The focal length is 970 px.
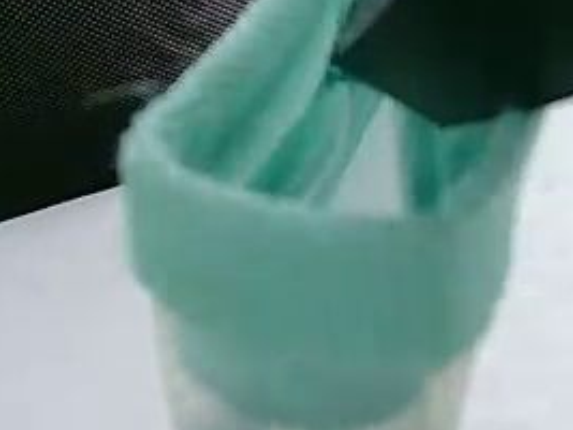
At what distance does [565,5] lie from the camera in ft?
0.217

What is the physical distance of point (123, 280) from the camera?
428 millimetres

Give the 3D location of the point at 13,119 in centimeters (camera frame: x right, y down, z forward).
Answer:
(-18.2, -6.4, 66.3)

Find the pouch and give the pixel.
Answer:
(320, 295)

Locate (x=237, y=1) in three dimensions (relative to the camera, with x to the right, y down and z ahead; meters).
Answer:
(-0.032, -0.141, 0.644)

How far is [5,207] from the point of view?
2.346ft

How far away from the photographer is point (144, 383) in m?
0.367

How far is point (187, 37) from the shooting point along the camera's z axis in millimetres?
649

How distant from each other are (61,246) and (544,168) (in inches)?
8.99

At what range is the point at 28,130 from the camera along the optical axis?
0.670 m

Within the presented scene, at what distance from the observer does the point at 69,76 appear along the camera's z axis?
2.118 feet

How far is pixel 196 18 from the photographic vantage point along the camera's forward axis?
2.106 feet
